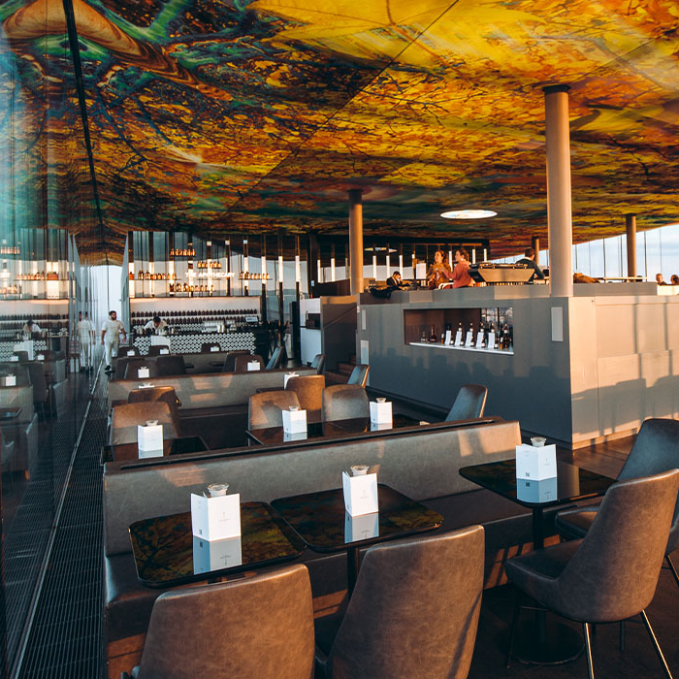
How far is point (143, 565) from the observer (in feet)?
6.16

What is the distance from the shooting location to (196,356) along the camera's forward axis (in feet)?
29.3

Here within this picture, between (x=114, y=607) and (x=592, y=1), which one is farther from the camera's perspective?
(x=592, y=1)

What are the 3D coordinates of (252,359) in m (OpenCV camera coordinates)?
(-1.14, 0.24, 7.14)

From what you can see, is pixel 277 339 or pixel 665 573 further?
pixel 277 339

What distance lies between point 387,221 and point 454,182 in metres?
5.29

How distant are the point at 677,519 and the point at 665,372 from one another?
466cm

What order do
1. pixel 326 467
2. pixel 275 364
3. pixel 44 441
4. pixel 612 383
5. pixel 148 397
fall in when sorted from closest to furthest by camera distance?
pixel 326 467 → pixel 44 441 → pixel 148 397 → pixel 612 383 → pixel 275 364

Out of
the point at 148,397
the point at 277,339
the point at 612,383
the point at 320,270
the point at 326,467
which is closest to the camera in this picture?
the point at 326,467

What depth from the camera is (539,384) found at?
6.06 metres

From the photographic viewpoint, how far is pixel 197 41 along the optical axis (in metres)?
4.85

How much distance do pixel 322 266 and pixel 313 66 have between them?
13643 mm

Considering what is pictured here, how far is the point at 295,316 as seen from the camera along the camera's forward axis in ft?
48.3

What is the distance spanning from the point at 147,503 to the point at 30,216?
2029 mm

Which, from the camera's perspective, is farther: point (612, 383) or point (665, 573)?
point (612, 383)

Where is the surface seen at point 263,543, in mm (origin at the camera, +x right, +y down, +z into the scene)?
(-276, 736, 2022)

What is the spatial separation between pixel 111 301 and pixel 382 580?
66.1 feet

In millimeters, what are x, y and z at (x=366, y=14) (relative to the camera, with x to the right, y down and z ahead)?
(225, -2737, 4334)

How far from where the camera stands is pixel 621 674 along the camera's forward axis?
90.6 inches

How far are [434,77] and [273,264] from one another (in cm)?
1297

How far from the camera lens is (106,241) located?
17.4 m

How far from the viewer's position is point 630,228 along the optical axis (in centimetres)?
1512

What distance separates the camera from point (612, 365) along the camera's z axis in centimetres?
598
